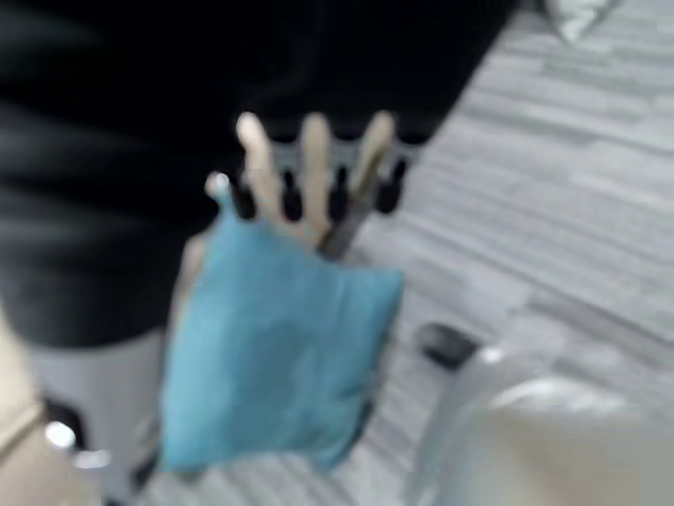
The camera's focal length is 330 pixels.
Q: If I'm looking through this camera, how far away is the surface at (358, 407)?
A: about 21.7 inches
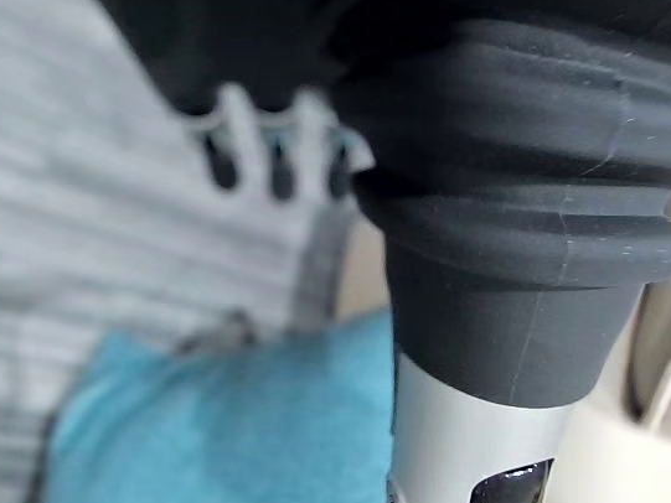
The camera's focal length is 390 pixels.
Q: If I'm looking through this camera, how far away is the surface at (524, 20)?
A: about 2.2 inches
